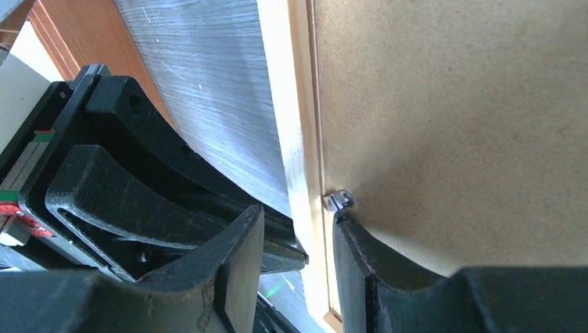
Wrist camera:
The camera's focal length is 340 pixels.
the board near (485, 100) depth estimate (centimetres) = 7.5
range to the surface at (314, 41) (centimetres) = 10.7
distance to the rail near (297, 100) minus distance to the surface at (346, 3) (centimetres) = 2.5
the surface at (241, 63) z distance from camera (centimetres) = 17.2
